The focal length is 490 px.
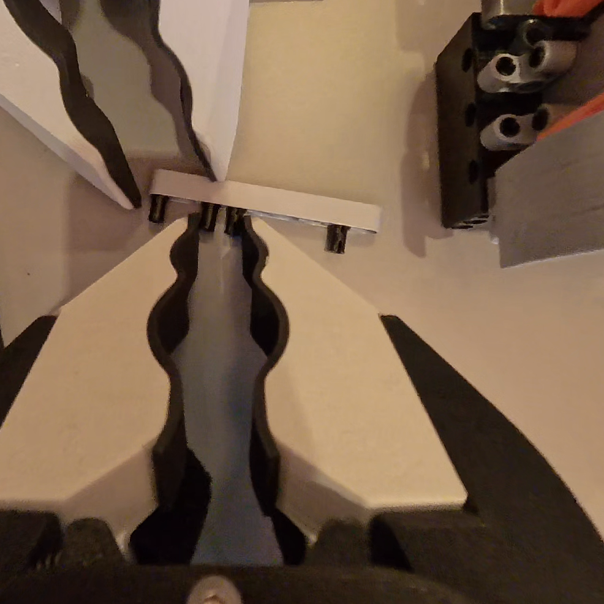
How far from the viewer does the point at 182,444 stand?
0.263 ft

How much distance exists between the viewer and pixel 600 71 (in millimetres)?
120

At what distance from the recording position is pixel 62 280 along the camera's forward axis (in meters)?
0.145

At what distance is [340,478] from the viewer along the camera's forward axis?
70mm

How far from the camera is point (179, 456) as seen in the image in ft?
0.255

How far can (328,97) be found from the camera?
159 mm

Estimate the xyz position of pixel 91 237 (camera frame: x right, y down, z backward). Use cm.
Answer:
(-6.9, -2.1, -14.6)

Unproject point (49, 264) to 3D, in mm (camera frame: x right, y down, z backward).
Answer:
(-82, -13, -144)

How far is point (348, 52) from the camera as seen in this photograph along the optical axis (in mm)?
161

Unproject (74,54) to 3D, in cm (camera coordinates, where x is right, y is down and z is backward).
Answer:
(-5.7, -6.1, -10.9)

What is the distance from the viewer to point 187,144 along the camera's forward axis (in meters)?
0.152

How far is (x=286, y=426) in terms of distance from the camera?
0.247 ft
